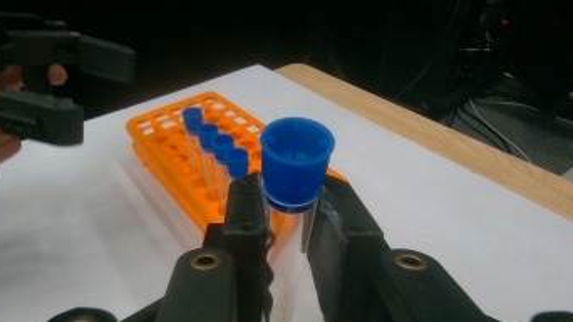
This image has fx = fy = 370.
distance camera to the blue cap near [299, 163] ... 7.0 centimetres
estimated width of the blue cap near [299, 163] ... 1.3 centimetres
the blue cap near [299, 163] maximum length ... 2.1 centimetres
